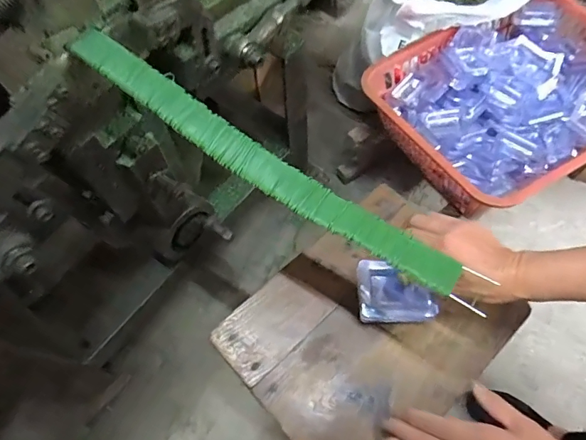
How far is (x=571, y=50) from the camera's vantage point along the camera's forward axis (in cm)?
89.7

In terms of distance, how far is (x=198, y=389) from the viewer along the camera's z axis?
36.06 inches

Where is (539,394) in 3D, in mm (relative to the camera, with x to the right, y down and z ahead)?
(529, 373, 921)

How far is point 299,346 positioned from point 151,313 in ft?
1.70

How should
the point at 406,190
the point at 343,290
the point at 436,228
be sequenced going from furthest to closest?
the point at 406,190
the point at 343,290
the point at 436,228

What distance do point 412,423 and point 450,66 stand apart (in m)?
0.71

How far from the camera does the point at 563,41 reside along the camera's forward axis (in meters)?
0.91

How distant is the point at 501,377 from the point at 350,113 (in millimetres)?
798

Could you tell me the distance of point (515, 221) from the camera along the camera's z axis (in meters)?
1.10

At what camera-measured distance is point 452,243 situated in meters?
0.42

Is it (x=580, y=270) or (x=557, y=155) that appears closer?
(x=580, y=270)

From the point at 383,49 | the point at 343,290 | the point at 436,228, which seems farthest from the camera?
the point at 383,49

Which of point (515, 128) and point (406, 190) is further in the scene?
point (406, 190)

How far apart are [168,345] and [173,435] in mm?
189

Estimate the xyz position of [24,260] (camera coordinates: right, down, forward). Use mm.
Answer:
(-278, 42, 445)

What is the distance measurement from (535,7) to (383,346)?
0.83m

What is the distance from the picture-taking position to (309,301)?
540 millimetres

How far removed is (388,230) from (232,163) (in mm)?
156

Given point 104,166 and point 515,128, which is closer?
point 104,166

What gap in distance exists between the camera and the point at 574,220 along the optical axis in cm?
111.7

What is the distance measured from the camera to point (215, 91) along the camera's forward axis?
3.354 feet

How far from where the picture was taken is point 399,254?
14.69 inches

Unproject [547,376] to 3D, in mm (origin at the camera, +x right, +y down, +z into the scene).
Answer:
(553, 341, 933)
